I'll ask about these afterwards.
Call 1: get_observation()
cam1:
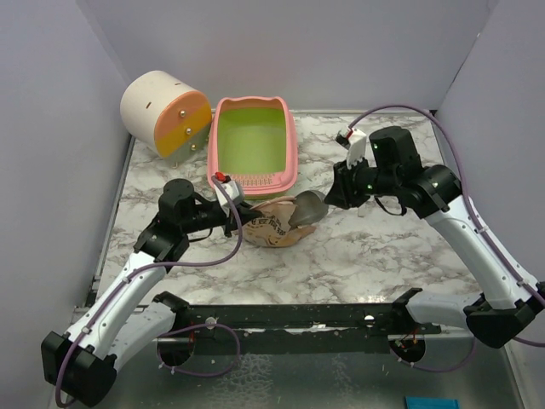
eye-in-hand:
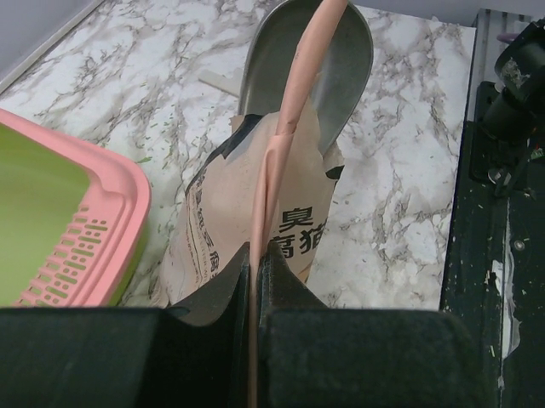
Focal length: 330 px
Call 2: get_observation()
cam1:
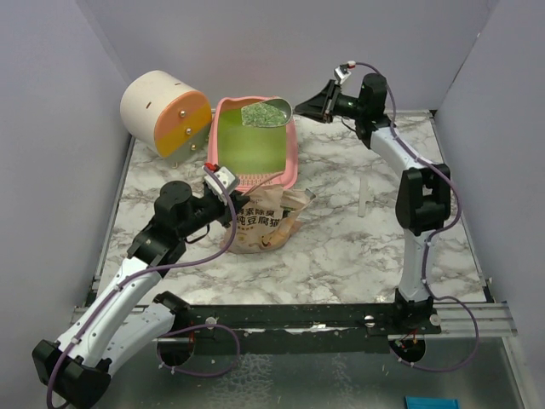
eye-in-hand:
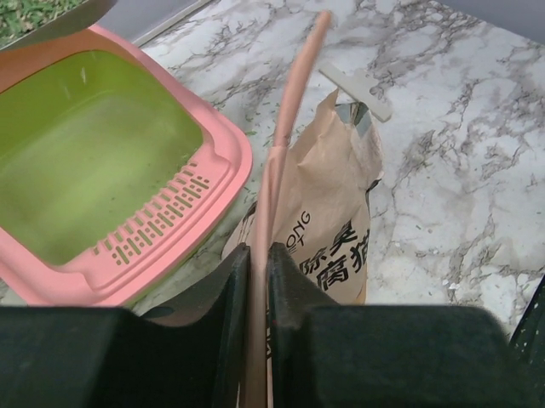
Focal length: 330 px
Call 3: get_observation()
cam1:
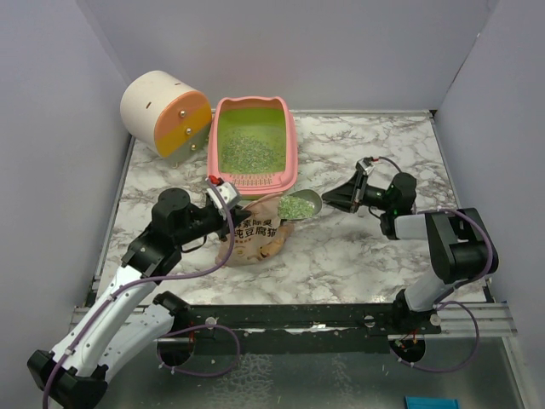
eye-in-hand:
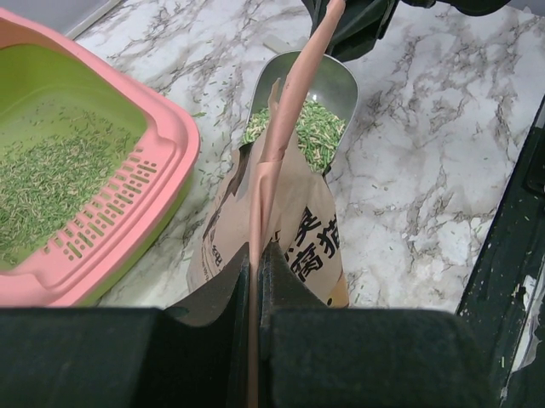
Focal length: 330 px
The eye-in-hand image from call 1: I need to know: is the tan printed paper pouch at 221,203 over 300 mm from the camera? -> no
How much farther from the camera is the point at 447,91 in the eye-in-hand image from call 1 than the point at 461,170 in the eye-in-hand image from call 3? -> 93 mm
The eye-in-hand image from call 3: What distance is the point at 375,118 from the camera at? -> 478 mm
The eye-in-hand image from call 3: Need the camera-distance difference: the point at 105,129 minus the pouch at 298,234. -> 271 mm
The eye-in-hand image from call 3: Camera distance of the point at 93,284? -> 301 mm
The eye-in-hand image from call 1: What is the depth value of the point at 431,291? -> 374 mm
